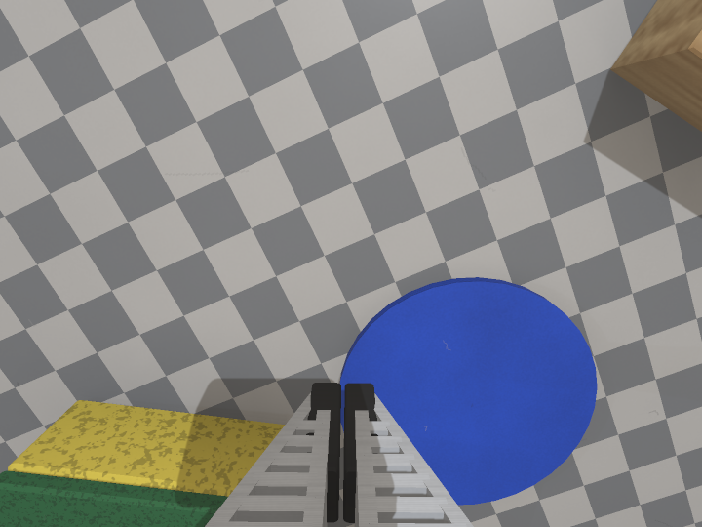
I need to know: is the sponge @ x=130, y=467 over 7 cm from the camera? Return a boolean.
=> true
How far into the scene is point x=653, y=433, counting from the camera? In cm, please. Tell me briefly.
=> Roughly 15 cm from the viewpoint.
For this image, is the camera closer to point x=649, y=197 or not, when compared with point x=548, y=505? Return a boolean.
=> true
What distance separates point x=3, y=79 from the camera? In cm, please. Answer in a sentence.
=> I'd estimate 12 cm.
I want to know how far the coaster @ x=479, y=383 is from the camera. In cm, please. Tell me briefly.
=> About 14 cm.
